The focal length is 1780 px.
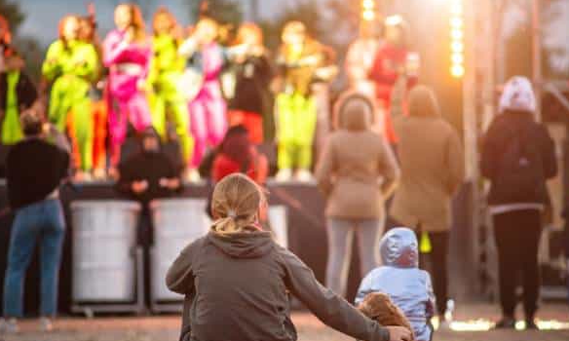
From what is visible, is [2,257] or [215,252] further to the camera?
[2,257]

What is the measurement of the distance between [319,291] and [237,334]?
40 centimetres

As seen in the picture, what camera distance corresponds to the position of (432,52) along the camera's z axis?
69.9 feet

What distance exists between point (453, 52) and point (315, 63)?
1.89m

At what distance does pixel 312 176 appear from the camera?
68.1 feet

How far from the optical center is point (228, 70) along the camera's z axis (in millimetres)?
21240

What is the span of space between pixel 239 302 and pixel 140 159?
417 inches

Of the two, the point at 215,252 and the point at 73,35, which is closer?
the point at 215,252

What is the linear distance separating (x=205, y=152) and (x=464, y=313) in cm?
377

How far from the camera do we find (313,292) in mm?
7763

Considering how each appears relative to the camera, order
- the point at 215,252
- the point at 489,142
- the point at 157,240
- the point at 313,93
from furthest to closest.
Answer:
the point at 313,93 → the point at 157,240 → the point at 489,142 → the point at 215,252

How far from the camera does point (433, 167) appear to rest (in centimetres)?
1579

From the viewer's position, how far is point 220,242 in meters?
7.81

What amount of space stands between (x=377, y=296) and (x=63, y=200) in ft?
35.7

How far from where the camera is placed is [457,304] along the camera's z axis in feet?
64.9

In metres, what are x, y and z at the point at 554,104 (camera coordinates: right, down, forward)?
(3.69, -0.90, 24.34)

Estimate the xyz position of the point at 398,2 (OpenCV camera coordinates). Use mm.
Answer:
(1404, -2080, 22067)

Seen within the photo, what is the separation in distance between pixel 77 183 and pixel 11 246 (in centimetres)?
353

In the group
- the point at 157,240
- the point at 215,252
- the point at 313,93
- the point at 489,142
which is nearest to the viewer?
the point at 215,252

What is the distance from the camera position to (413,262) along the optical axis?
9852 mm

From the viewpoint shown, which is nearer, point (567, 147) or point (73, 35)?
point (73, 35)

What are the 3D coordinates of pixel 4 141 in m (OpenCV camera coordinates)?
(-3.02, -0.31, 19.14)

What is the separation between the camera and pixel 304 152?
2076cm
